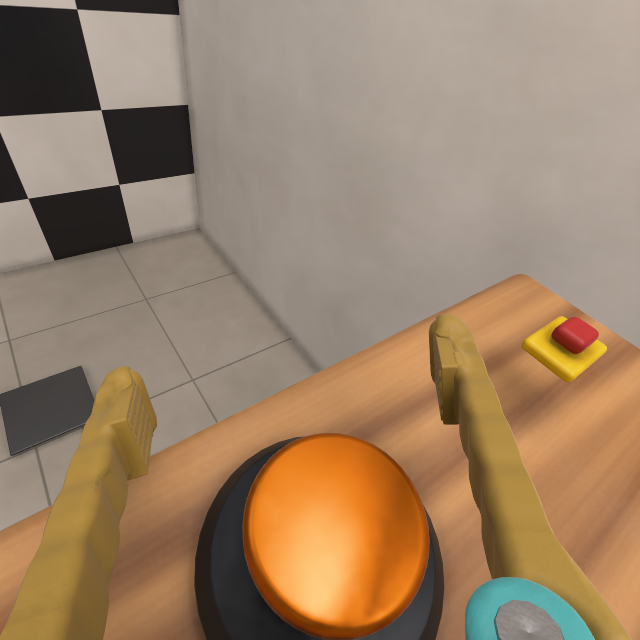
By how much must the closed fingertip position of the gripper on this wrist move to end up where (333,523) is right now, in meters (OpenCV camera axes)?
(0.018, 0.051, -0.034)

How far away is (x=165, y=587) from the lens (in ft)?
0.53

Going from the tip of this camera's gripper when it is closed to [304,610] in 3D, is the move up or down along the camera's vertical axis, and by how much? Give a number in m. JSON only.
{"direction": "down", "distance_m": 0.068}

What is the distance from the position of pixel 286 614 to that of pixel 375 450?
65mm

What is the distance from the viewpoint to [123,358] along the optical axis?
3.839ft

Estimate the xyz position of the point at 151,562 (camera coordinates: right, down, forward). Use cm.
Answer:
(-7.3, 10.4, 16.6)

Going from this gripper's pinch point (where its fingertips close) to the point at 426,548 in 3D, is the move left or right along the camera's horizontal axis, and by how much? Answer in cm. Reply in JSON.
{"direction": "right", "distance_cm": 5.2}

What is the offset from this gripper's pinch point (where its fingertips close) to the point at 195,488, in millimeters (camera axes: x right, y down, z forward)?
(-48, 60, 15)

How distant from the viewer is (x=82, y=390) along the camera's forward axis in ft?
3.50

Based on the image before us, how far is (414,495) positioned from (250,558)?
65mm

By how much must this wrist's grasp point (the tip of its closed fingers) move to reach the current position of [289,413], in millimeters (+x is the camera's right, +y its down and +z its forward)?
(-5, 32, 52)

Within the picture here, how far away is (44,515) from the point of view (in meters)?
0.17

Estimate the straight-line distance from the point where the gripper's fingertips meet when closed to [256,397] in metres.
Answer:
1.00

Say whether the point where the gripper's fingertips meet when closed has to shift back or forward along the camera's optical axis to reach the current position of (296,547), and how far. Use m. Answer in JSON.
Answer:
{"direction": "back", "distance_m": 0.042}

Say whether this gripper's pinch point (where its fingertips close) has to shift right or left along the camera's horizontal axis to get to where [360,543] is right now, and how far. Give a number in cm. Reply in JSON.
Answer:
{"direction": "right", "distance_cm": 2.8}

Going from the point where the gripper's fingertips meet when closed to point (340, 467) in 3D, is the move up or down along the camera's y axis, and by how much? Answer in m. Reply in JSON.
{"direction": "down", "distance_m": 0.036}

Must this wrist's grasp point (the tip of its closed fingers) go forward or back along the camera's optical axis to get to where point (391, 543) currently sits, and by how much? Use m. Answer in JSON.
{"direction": "back", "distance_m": 0.037}

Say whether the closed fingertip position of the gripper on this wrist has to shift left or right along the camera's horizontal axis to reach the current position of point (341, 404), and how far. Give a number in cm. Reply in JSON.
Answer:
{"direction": "right", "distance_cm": 2.6}

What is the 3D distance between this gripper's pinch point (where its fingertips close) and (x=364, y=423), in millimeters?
77

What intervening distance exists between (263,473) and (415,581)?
6.5 centimetres
